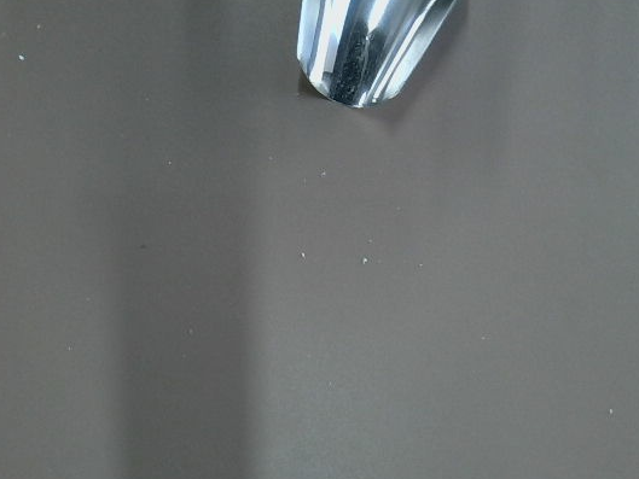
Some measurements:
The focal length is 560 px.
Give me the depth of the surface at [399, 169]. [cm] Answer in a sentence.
The z-distance from the camera to the surface at [399, 169] is 36.5 cm.
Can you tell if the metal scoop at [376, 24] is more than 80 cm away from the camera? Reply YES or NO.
NO
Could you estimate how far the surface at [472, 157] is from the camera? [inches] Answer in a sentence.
From the viewpoint of this photo, the surface at [472, 157] is 14.3 in away.
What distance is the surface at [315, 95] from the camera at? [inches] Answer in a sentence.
The depth of the surface at [315, 95] is 14.3 in.
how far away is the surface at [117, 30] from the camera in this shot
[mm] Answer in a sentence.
In camera coordinates, the surface at [117, 30] has a depth of 366 mm.
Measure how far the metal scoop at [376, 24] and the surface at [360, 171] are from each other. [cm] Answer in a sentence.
The real-world distance between the metal scoop at [376, 24] and the surface at [360, 171] is approximately 9.0 cm.
